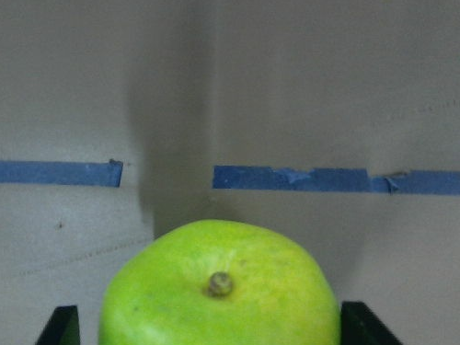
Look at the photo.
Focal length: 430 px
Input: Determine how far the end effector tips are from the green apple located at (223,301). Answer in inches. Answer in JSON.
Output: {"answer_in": 1.4}
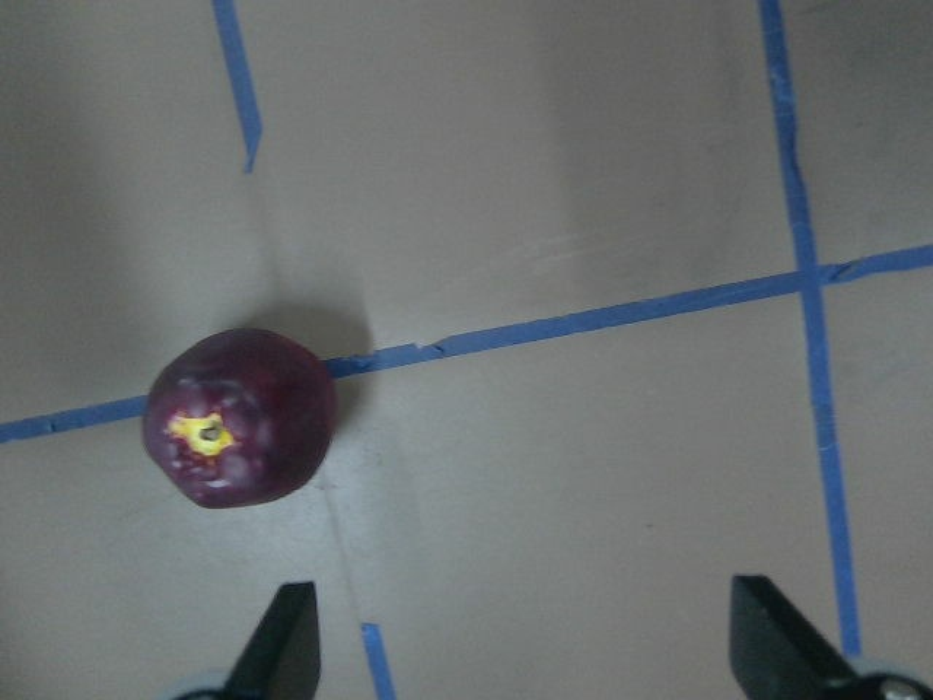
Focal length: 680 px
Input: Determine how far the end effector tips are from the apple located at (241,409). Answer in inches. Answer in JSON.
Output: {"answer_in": 5.9}
